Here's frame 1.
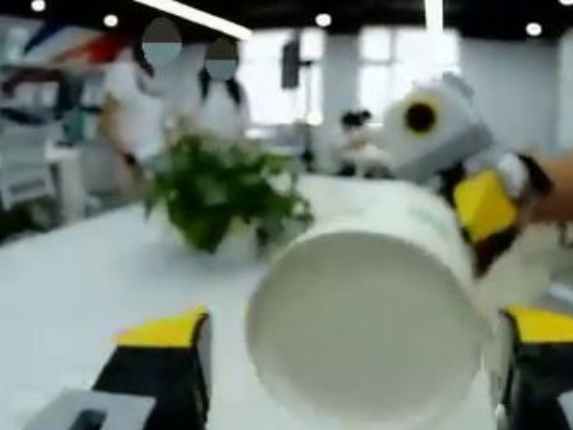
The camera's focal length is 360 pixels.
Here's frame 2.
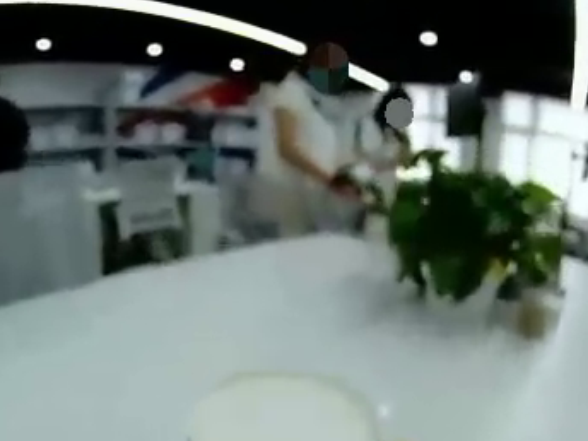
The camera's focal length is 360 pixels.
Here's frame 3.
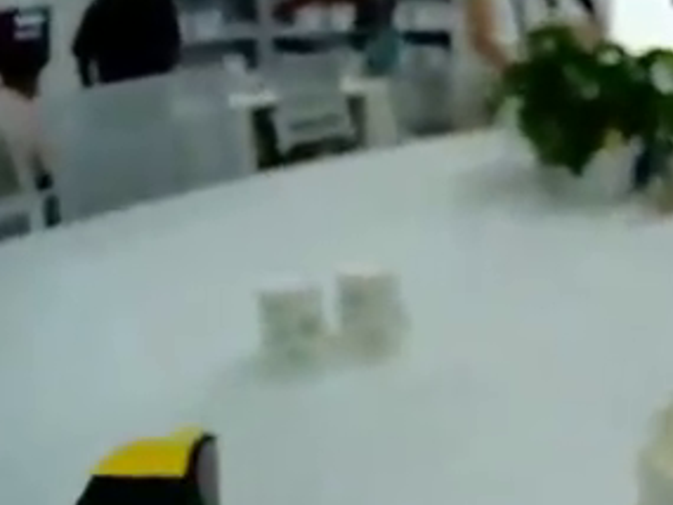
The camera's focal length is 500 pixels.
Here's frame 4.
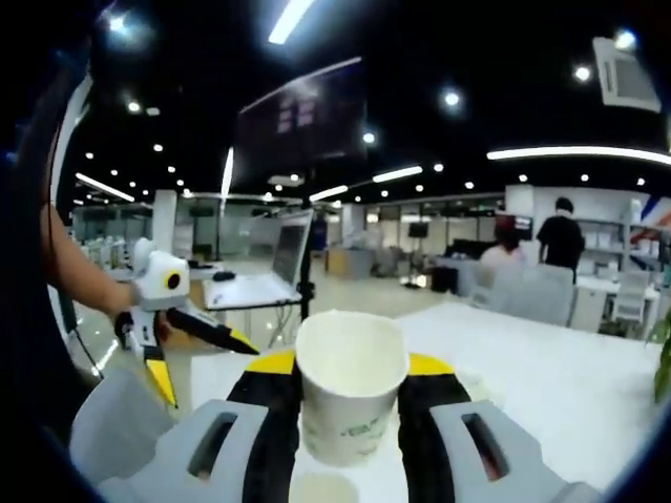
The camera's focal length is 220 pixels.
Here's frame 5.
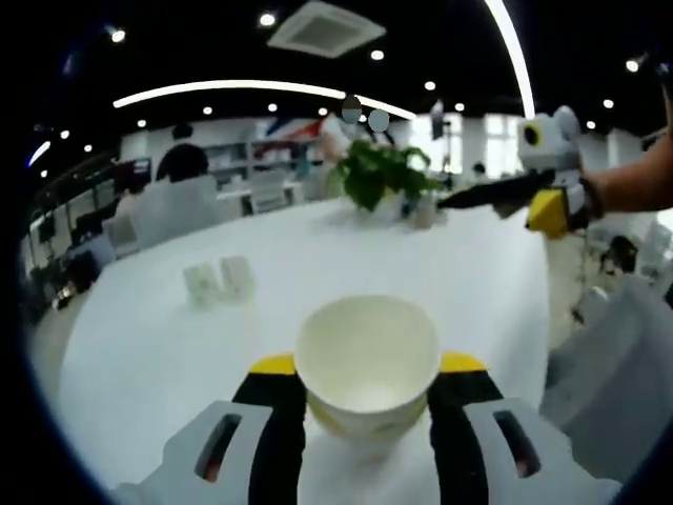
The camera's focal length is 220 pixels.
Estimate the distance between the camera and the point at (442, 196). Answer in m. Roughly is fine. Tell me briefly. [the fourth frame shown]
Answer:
Its depth is about 5.4 m.
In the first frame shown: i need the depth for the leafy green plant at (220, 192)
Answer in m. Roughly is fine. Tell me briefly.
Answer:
0.7 m from the camera.
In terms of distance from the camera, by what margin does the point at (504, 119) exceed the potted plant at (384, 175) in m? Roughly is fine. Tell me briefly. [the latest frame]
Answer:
I'd say 3.1 m.
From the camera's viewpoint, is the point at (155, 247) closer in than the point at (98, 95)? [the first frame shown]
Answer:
yes
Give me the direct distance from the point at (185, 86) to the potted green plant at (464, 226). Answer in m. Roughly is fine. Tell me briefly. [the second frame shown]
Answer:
About 5.6 m apart.
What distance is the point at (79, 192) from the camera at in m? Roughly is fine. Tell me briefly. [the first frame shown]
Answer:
Somewhere near 2.6 m.
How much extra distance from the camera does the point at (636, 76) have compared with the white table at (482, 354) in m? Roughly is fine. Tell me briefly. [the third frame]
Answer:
Depth difference is 0.2 m.
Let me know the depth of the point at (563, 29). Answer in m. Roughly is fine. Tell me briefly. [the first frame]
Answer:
3.8 m.
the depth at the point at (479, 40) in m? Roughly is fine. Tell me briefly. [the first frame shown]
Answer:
It's 4.7 m away.
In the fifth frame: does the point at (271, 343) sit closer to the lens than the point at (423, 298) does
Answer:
yes
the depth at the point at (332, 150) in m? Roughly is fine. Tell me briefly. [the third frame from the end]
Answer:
Roughly 3.2 m.
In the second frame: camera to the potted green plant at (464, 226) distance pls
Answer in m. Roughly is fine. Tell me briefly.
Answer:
That's 0.5 m.
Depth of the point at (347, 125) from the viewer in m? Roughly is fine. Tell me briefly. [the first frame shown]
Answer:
The point at (347, 125) sits about 3.8 m away.
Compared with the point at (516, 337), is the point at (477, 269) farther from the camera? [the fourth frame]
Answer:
yes
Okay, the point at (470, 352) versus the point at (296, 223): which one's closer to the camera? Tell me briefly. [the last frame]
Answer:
The point at (470, 352), I think.
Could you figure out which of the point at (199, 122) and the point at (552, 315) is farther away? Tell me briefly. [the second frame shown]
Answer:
The point at (199, 122), by depth.
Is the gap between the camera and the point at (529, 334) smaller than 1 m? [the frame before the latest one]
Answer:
yes
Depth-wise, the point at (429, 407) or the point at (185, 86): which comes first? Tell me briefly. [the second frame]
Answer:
Closer: the point at (429, 407)
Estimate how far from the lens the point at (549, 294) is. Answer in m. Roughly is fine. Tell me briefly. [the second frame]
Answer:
Depth: 0.6 m.
